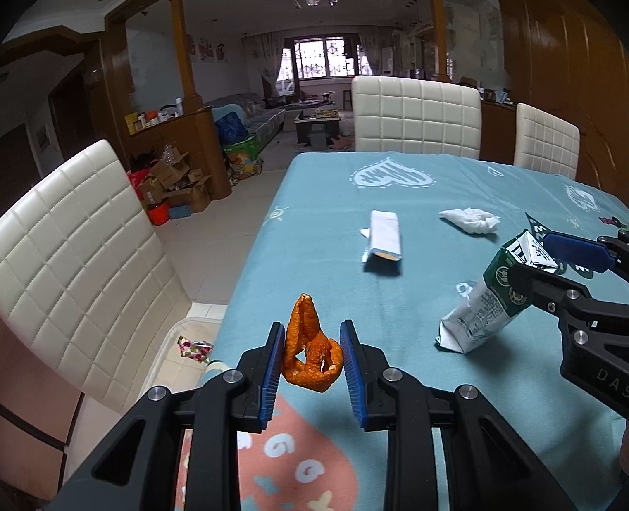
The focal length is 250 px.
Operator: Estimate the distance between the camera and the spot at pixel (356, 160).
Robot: 0.532 meters
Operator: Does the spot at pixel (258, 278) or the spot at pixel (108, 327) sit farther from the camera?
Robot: the spot at pixel (108, 327)
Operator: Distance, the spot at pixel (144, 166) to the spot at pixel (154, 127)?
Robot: 0.374 meters
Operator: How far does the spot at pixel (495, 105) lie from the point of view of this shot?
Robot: 1.386 meters
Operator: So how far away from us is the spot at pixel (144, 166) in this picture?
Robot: 1.810 meters
